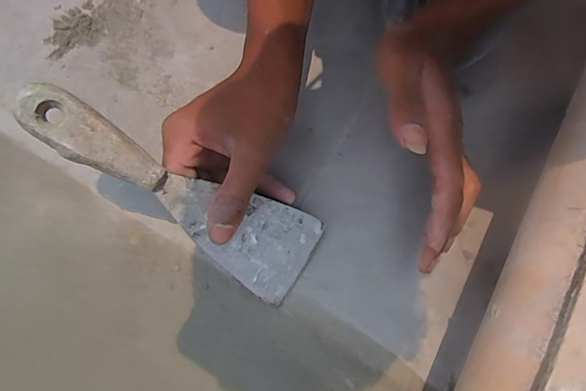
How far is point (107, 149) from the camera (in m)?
0.266
